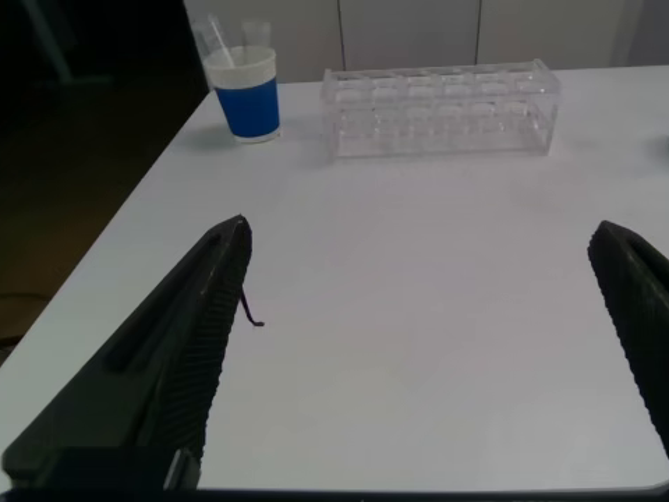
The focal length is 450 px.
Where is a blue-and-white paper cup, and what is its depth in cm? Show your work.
Pixel: (244, 82)
Endpoints: (239, 48), (244, 141)
Span in the image = sqrt((244 - 239)^2 + (141 - 48)^2) = 93 px
Physical span: about 10.4 cm
Distance from the camera = focal length * physical span / span in the image = 450 * 10.4 / 93 = 50.3 cm
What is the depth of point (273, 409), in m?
0.273
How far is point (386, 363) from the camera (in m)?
0.293
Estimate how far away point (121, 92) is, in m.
2.827
